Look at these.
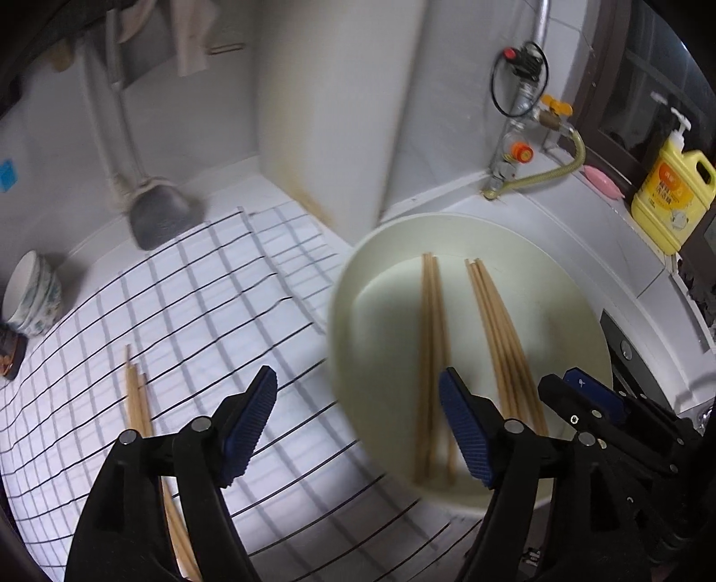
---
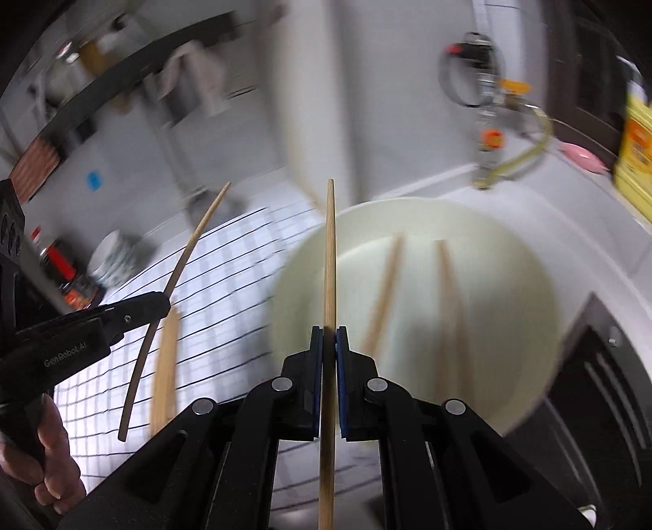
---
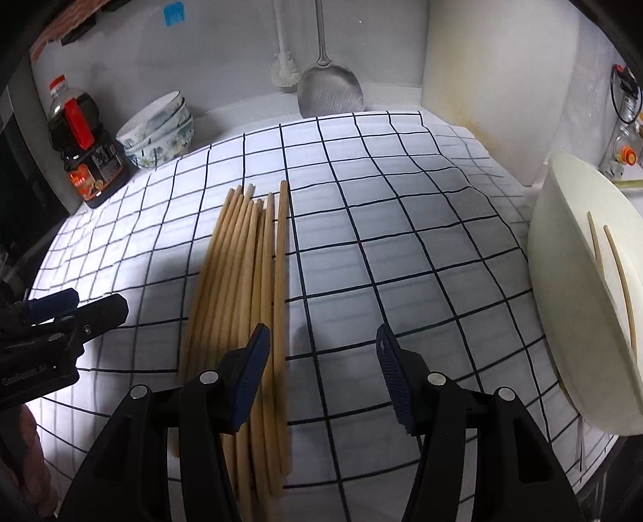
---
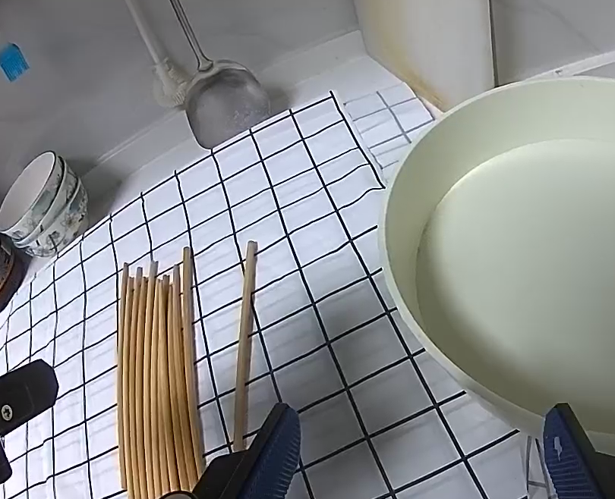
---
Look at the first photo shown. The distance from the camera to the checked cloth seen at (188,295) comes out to 28.0 centimetres.
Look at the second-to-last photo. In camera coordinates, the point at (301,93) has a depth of 27.4 centimetres.
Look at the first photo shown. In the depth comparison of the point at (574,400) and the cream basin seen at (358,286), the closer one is the point at (574,400).
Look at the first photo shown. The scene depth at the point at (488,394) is 22.3 centimetres.
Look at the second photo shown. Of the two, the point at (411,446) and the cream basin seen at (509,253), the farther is the cream basin seen at (509,253).
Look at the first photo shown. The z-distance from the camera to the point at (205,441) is 6.4 centimetres.
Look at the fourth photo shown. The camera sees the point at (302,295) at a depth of 36.5 centimetres.
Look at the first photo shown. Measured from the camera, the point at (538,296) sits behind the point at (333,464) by 9.2 centimetres.
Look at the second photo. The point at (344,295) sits 29.4 centimetres from the camera.
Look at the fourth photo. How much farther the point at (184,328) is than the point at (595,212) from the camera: 9.8 centimetres.
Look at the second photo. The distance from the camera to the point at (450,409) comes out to 6.5 centimetres.
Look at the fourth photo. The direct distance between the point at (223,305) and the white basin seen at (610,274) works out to 29.9 centimetres.
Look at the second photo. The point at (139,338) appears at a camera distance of 33.4 centimetres.
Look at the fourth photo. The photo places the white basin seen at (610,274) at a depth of 25.4 centimetres.
